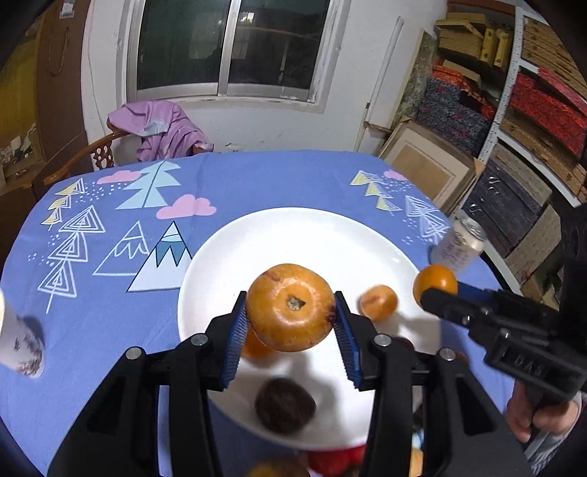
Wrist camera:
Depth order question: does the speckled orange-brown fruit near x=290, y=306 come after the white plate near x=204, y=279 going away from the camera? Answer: No
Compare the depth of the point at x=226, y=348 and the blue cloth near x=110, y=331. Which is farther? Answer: The blue cloth near x=110, y=331
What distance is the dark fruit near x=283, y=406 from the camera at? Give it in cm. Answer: 11.9cm
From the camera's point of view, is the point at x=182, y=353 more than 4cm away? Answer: Yes
